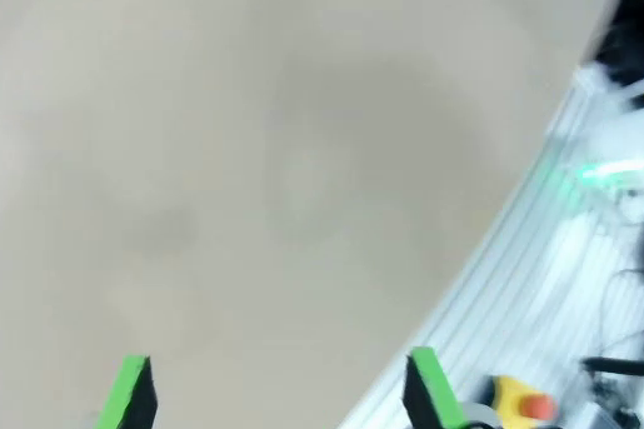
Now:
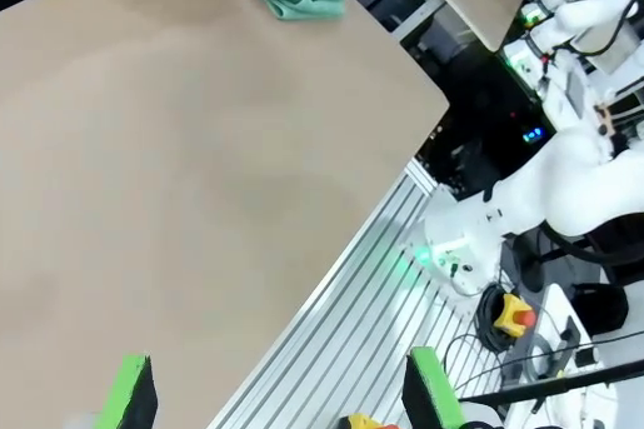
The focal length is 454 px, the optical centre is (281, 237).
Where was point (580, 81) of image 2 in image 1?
out of view
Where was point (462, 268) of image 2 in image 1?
[627, 193]
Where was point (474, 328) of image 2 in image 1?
[634, 261]
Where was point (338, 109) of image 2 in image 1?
[489, 7]
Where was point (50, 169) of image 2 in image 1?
[132, 134]
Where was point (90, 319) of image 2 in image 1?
[203, 319]
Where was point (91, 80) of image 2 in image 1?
[170, 8]
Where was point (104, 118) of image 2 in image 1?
[193, 54]
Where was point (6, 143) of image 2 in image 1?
[72, 110]
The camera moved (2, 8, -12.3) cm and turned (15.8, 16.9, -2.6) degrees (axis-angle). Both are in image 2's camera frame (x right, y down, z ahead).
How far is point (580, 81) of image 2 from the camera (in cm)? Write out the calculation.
Same point in image 1: out of view, so can't triangulate
Depth by eye ≈ 205.0 cm
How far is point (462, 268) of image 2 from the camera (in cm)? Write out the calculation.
Same point in image 1: (627, 193)
Lens distortion: too large to triangulate
Depth by eye ≈ 91.3 cm
